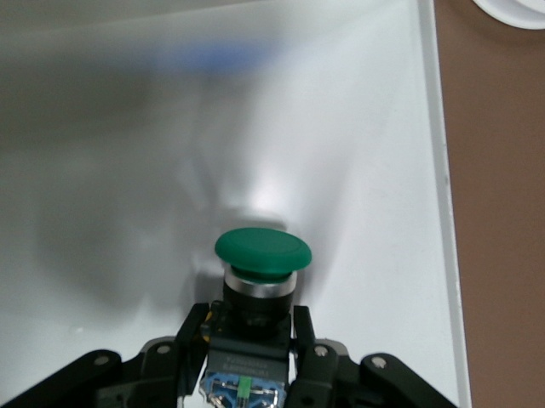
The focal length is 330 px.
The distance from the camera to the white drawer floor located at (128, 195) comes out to 15.5 centimeters.
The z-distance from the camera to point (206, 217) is 16.5 centimeters.
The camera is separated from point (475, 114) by 24.3 centimeters.
